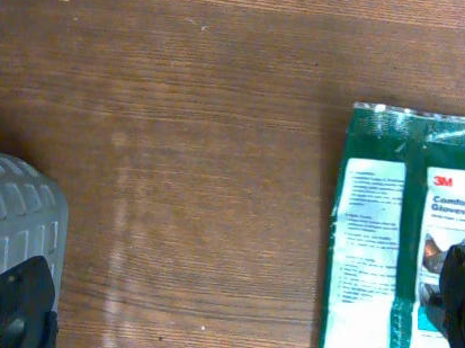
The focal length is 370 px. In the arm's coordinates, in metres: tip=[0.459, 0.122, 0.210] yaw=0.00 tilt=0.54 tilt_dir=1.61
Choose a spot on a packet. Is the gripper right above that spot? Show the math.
Packet: pixel (423, 158)
Spot straight below the gripper: (242, 208)
Gap right in the picture ≈ 0.148 m
Gap up in the picture ≈ 0.043 m
Picture right, in the arm's axes = (cos(yaw), sin(yaw)) = (cos(0.00), sin(0.00)) = (1.000, 0.000)
Picture up, in the arm's axes = (-sin(yaw), cos(yaw)) = (0.000, 1.000)
Move = gap right × picture right + gap up × picture up = 0.148 × (1.000, 0.000) + 0.043 × (0.000, 1.000) = (0.148, 0.043) m
New position = tip + move = (0.459, 0.122) + (0.148, 0.043) = (0.607, 0.165) m
Length of the move = √(0.148² + 0.043²) = 0.154 m
Lined up (within 0.02 m)? 0.154 ≥ 0.02, so no
